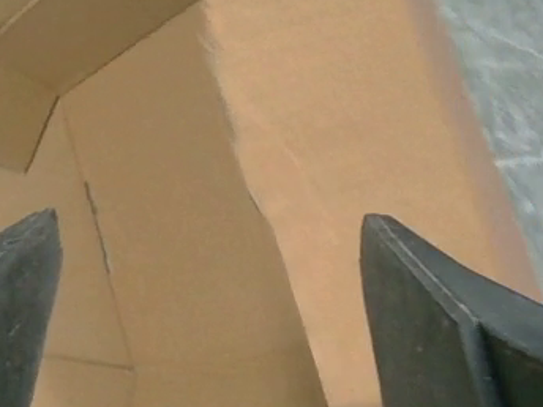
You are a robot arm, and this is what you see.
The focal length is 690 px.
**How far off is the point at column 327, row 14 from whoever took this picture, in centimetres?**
20.2 centimetres

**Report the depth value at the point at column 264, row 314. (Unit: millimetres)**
348 millimetres

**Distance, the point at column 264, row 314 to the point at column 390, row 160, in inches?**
6.6 inches

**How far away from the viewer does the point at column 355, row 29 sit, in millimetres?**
203 millimetres

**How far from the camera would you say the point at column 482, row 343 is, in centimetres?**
8.3 centimetres

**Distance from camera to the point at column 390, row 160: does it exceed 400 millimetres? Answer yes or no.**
No

